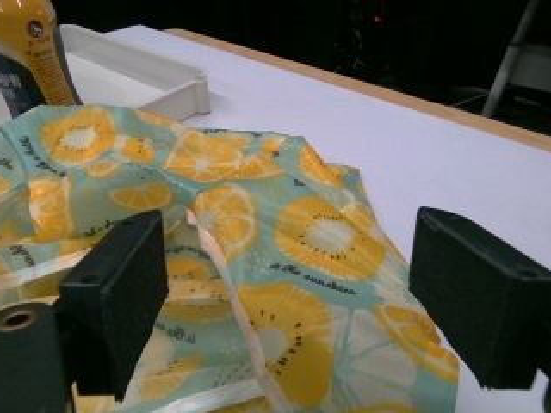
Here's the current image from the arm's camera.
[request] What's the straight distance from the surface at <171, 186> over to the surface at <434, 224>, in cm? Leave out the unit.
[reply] 12.7
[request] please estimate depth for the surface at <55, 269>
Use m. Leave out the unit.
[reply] 0.177
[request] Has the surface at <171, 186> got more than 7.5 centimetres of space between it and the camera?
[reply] yep
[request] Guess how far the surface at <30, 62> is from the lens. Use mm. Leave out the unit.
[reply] 253
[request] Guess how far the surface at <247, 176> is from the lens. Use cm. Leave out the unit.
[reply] 16.4
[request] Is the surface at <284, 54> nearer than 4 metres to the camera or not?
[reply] yep
